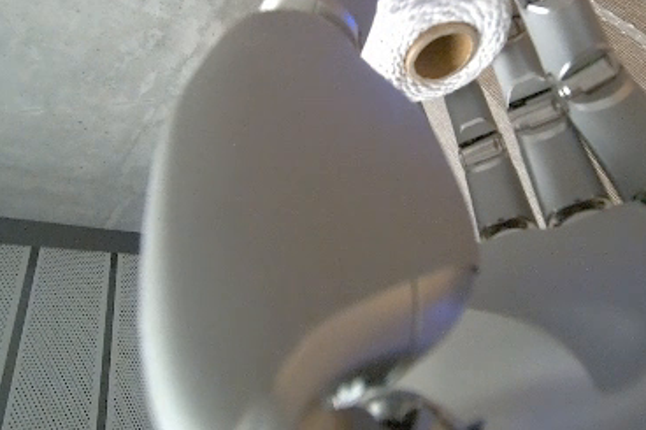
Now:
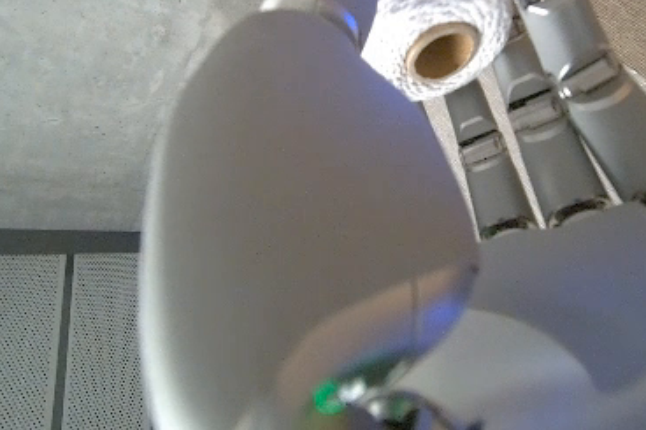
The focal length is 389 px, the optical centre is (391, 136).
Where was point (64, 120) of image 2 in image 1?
[46, 111]
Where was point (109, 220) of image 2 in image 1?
[81, 215]
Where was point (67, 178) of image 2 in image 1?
[42, 169]
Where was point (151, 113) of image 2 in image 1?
[138, 114]
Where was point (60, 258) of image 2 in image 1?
[24, 250]
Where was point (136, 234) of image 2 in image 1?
[107, 232]
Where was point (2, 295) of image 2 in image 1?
out of view
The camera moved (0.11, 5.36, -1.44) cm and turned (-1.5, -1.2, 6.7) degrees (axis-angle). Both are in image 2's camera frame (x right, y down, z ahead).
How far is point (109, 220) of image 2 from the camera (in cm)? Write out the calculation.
In image 1: (81, 215)
Lens distortion: small, but non-square pixels can throw off triangulation
Depth by eye ≈ 118.9 cm
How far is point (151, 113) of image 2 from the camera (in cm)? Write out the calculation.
In image 1: (138, 114)
Lens distortion: small
Corrected for the turn = (138, 114) rotated by (1.5, 1.2, -6.7) degrees = (148, 133)
Parallax in y = 133 - 113 = 20 px
Pixels from centre = 133 - 136 = -3 px
Depth = (focal length × move down - pixels from centre × move ahead) / parallax = (389 × 5.36 - (-3) × (-1.44)) / 20 = (2085.04 - 4.32) / 20 = 2080.72 / 20 = 104.0 cm
